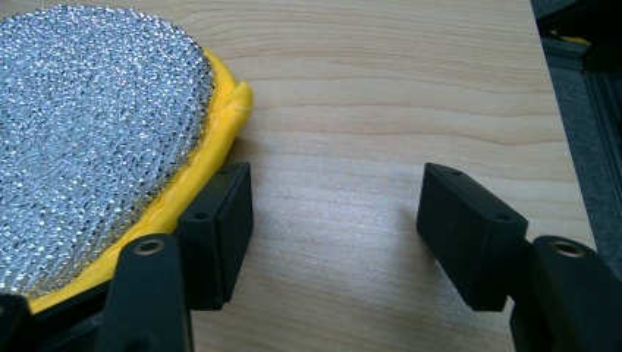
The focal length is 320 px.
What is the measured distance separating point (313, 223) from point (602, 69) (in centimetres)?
136.5

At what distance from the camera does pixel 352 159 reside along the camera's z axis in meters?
0.122

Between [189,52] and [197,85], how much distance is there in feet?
0.049

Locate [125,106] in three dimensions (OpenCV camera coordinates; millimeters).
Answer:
(-58, -22, 99)

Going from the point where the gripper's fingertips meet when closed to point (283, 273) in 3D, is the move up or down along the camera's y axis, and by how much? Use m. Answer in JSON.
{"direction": "down", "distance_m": 0.025}

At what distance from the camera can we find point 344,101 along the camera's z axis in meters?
0.136

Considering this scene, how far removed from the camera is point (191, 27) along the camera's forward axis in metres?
0.158

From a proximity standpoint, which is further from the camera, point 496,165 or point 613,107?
point 613,107

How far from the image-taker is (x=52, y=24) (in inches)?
4.55

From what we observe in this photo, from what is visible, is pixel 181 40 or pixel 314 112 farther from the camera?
pixel 314 112

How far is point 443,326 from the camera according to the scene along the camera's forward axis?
0.316 ft

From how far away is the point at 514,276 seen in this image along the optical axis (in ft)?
0.221

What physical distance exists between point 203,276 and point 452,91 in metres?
0.125

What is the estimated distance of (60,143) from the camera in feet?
0.307

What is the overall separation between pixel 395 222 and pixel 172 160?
0.246ft

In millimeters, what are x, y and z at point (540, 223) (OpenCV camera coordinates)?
(80, 17, 110)

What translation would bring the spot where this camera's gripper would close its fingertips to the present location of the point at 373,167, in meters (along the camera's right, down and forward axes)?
(0.015, -0.009, 0.008)

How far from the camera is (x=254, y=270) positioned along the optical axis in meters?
0.103

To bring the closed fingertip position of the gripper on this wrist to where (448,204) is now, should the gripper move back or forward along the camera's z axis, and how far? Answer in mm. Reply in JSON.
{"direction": "back", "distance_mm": 32}

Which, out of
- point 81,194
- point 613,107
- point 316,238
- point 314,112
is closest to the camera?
point 81,194

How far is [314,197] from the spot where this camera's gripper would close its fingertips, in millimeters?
8

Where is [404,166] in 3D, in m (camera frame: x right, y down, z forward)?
(0.036, -0.003, 0.121)

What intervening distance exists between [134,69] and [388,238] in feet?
0.336

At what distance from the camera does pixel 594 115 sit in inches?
38.98

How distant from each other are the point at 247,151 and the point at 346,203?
0.043 m

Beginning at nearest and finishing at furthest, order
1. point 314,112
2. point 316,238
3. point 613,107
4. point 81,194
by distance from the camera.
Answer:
point 81,194 → point 316,238 → point 314,112 → point 613,107

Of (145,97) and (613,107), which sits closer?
(145,97)
